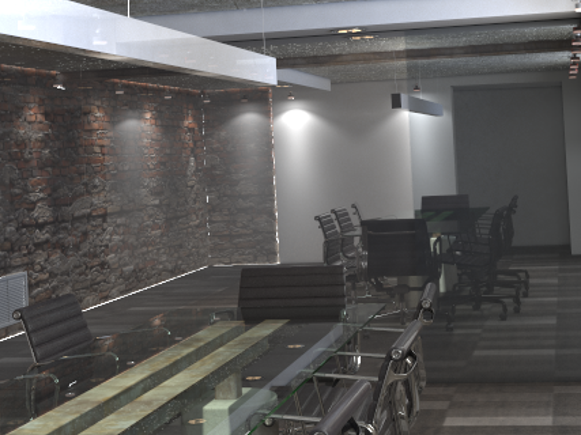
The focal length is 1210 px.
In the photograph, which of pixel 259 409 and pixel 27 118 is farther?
pixel 27 118

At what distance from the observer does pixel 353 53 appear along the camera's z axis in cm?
691

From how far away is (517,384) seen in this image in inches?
266

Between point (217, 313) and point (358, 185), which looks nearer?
point (217, 313)

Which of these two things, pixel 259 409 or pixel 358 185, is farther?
pixel 358 185

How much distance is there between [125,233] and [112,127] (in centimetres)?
64

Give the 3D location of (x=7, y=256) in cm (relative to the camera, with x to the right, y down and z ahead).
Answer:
(-172, 23, 746)

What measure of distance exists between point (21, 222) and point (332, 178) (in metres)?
1.95

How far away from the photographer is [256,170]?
7.09 meters

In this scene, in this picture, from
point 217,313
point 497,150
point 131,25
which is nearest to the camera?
point 131,25

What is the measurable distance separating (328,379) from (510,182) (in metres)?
2.34

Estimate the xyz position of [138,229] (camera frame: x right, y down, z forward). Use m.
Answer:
(-0.91, 0.06, 7.27)

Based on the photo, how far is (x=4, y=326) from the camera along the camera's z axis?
24.6 ft

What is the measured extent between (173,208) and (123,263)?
45 cm

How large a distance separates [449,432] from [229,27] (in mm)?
2495

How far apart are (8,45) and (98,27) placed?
14.7 feet

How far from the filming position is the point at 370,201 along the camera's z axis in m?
6.95

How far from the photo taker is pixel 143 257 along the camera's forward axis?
286 inches

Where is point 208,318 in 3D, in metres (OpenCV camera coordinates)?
(-0.32, 0.39, 4.79)

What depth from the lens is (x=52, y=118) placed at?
735 centimetres

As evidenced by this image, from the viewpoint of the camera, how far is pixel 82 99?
7296 mm

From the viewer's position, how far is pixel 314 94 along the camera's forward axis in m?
6.98

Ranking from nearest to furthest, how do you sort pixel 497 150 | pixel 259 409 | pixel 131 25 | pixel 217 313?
pixel 259 409, pixel 131 25, pixel 217 313, pixel 497 150
